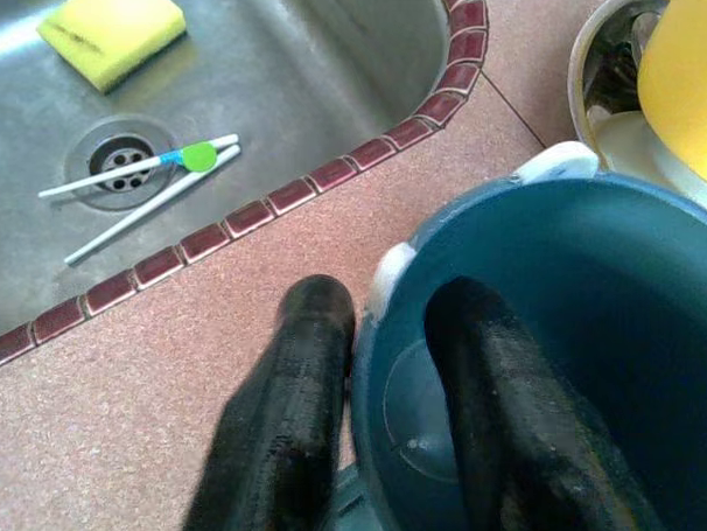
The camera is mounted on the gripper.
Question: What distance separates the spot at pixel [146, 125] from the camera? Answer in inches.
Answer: Approx. 14.9 inches.

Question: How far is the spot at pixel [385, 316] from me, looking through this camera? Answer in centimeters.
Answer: Approx. 8.3 centimeters.

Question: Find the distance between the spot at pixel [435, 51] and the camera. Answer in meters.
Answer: Approx. 0.252 meters.

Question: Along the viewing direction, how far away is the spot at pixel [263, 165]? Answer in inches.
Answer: Approx. 14.5 inches.

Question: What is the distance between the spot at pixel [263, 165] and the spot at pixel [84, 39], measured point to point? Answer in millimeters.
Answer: Approx. 171 millimeters.

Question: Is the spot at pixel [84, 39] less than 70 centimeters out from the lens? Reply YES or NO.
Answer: YES.

